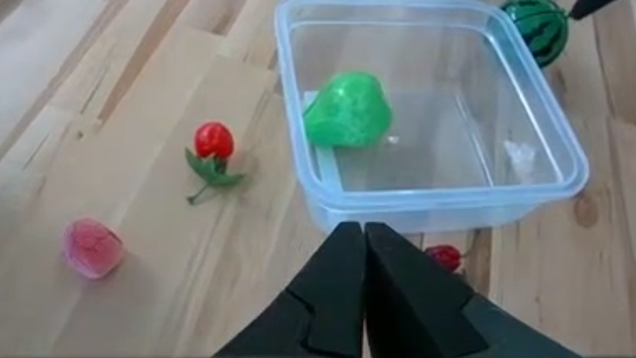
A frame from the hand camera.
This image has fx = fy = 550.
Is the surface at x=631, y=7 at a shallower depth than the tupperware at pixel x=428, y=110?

nope

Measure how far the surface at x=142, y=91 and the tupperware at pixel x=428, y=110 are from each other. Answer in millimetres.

around 209mm

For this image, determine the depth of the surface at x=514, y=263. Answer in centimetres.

around 34.2cm

